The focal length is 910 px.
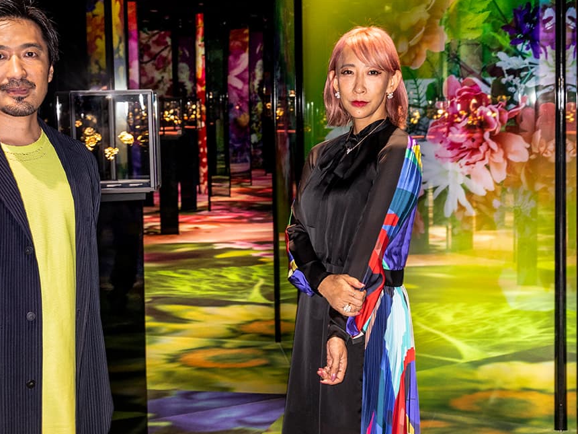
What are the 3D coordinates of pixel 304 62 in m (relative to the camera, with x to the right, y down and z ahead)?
(0.09, -0.87, 5.12)

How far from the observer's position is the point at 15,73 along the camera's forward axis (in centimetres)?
198

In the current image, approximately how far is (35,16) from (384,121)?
0.95 meters

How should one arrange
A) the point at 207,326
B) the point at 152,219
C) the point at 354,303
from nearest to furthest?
1. the point at 354,303
2. the point at 207,326
3. the point at 152,219

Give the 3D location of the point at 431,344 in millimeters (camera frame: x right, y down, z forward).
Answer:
(688, 617, 4374)

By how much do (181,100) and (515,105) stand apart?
8.44 m

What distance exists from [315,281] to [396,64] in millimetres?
637

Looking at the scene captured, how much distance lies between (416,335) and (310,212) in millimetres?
2000

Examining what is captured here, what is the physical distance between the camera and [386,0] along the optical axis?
4.39 m

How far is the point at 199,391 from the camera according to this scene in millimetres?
4976

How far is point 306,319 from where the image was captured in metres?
2.55

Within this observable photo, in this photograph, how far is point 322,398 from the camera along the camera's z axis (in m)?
2.48

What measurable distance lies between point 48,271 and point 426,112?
267 cm

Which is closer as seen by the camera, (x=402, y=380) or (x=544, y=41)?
(x=402, y=380)

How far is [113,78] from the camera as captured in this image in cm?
412

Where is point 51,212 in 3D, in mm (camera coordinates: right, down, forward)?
(-520, -9, 2017)

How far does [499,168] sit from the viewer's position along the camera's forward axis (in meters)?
4.22

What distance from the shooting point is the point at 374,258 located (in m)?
2.32

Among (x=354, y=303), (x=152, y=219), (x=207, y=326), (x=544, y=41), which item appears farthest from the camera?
(x=152, y=219)

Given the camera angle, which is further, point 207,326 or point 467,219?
point 207,326

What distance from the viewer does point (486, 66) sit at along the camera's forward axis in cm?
419

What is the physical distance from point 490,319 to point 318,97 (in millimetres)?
1519

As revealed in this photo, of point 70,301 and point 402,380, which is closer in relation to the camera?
point 70,301
